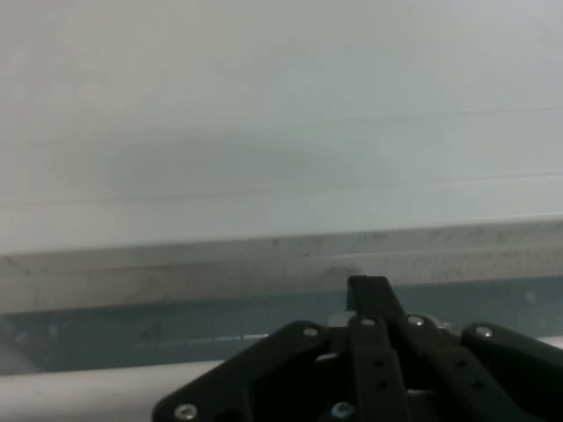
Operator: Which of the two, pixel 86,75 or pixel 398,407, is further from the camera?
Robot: pixel 86,75
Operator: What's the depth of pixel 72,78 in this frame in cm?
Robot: 23.6
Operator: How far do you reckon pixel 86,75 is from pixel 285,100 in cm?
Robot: 8.9
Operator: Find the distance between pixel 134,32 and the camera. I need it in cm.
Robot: 25.2
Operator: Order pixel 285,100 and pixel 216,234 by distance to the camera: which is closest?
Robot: pixel 216,234
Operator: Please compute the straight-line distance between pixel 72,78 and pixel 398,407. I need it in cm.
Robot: 20.2
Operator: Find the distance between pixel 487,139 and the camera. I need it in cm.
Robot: 21.0
